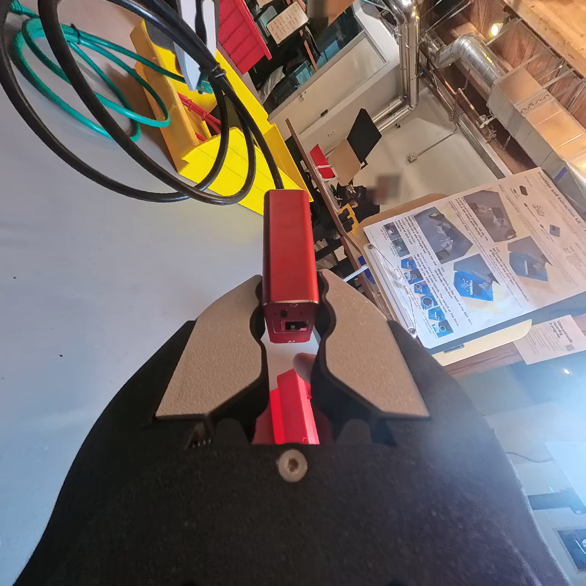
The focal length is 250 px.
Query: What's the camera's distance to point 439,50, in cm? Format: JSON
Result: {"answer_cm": 344.8}
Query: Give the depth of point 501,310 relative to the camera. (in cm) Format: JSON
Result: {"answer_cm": 46.7}
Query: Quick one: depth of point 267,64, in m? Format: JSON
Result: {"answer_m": 2.960}
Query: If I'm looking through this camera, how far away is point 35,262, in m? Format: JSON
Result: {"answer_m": 0.152}
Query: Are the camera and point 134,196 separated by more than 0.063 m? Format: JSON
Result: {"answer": true}
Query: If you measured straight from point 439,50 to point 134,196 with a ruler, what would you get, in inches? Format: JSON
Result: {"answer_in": 203.5}
